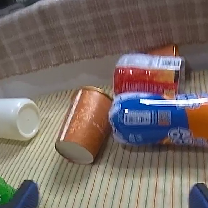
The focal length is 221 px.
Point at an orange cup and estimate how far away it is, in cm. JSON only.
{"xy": [85, 129], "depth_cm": 26.8}
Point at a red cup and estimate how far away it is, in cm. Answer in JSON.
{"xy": [147, 75], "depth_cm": 29.5}
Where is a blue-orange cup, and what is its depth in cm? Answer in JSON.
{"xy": [163, 120], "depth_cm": 24.4}
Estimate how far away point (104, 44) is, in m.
0.40
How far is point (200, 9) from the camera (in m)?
0.33
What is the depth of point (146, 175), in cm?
25.4
